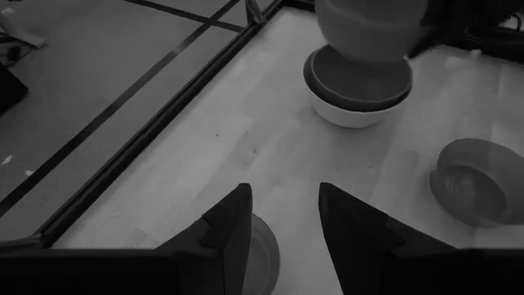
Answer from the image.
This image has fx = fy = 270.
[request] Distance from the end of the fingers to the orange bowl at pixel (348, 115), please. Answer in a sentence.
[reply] Right now, the orange bowl at pixel (348, 115) is 30.8 centimeters from the gripper tips.
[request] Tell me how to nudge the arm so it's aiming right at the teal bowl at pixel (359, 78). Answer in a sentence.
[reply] To line the gripper up with the teal bowl at pixel (359, 78), it should move 13.6 centimeters right and 2.1 centimeters up.
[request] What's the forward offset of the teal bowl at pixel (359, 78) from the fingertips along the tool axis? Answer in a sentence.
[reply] In the gripper's forward direction, the gap from the tips to the teal bowl at pixel (359, 78) measures 32.5 centimeters.
